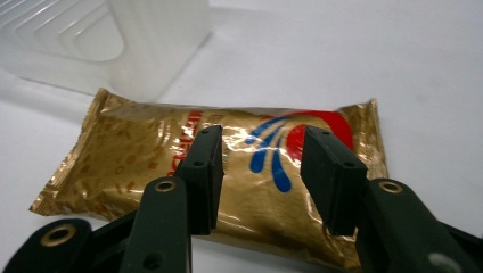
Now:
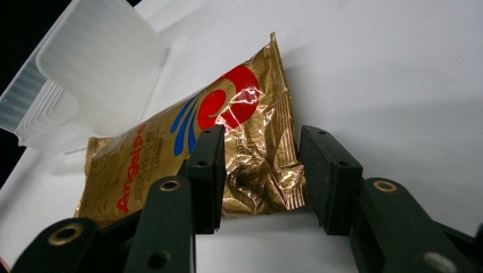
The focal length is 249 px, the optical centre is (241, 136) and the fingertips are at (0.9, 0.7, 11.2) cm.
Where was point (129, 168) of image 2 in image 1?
[171, 156]
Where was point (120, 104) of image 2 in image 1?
[152, 67]
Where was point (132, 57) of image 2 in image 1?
[183, 24]
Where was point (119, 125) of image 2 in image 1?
[140, 90]
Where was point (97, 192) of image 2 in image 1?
[112, 164]
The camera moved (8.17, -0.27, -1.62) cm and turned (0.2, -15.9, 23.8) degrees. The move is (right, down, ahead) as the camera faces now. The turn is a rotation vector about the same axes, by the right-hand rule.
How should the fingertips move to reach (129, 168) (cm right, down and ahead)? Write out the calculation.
Same point in image 1: (171, 156)
Lens distortion: small
Without the rotation = (171, 156) rotated by (-0.2, 15.9, -23.8) degrees = (254, 168)
Parallax in x = 254 - 129 = 125 px
Pixels from centre = 254 - 241 = 13 px
Depth = (focal length * move right - pixels from centre * move ahead) / parallax = (249 * 8.17 - 13 * (-1.62)) / 125 = (2034.33 - (-21.06)) / 125 = 2055.39 / 125 = 16.4 cm
Right of the camera = (x - centre x) * depth / focal length = (129 - 241) * 16.4 / 249 = -7.4 cm
Down from the camera = (y - centre y) * depth / focal length = (168 - 136) * 16.4 / 249 = 2.1 cm
Offset = (right, down, depth) - fingertips = (-7.4, 2.1, 16.4) - (0.9, 0.7, 11.2) = (-8.3, 1.4, 5.2) cm
Between the fingers? no
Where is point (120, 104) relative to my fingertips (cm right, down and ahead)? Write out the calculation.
Same point in image 1: (152, 67)
Lens distortion: small
Without the rotation = (152, 67) rotated by (-0.2, 15.9, -23.8) degrees = (205, 98)
Parallax in x = 205 - 120 = 85 px
Pixels from centre = 205 - 241 = -36 px
Depth = (focal length * move right - pixels from centre * move ahead) / parallax = (249 * 8.17 - (-36) * (-1.62)) / 85 = (2034.33 - 58.32) / 85 = 1976.01 / 85 = 23.2 cm
Right of the camera = (x - centre x) * depth / focal length = (120 - 241) * 23.2 / 249 = -11.3 cm
Down from the camera = (y - centre y) * depth / focal length = (104 - 136) * 23.2 / 249 = -3.0 cm
Offset = (right, down, depth) - fingertips = (-11.3, -3.0, 23.2) - (0.9, 0.7, 11.2) = (-12.2, -3.7, 12.0) cm
Between the fingers? no
